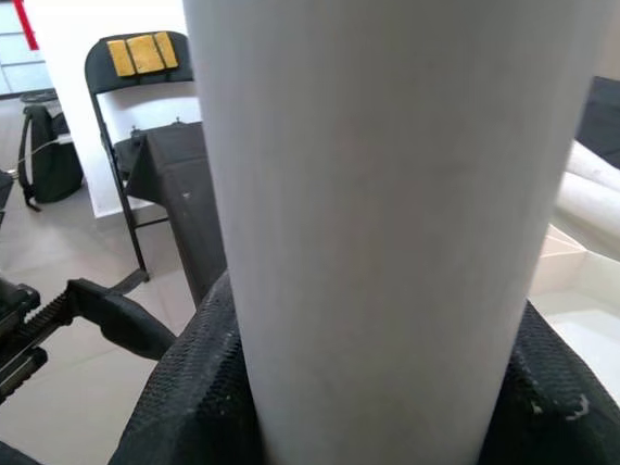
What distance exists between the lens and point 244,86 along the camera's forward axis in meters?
0.049

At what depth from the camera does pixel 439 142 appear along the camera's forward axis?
0.152ft

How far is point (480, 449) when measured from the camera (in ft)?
0.209

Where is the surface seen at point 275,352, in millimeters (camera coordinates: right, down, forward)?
(-4, 15, 56)

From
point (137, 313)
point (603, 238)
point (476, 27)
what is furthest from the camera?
point (603, 238)

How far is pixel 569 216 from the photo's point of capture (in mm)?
344

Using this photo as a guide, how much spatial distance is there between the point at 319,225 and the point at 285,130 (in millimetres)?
12

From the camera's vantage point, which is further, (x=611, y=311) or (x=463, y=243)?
(x=611, y=311)

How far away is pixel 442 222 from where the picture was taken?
5.1 cm

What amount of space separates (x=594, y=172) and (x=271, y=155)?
1.204 ft

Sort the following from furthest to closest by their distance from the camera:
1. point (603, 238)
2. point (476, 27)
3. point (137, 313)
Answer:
point (603, 238), point (137, 313), point (476, 27)

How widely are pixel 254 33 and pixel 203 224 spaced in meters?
0.418

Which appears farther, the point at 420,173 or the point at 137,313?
the point at 137,313

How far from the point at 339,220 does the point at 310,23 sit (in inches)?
0.83

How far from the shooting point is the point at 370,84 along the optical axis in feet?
0.145

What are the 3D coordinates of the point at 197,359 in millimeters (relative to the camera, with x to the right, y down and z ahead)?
(-16, 18, 62)

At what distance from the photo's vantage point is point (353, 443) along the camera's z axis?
0.188 ft

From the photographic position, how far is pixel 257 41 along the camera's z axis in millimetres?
45

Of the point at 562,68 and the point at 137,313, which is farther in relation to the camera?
the point at 137,313

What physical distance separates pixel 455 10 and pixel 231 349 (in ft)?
0.164

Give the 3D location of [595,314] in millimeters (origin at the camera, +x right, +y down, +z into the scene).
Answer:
(183, 53, 282)

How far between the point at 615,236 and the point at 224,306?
1.102ft

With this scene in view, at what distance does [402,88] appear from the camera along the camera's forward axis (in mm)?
44
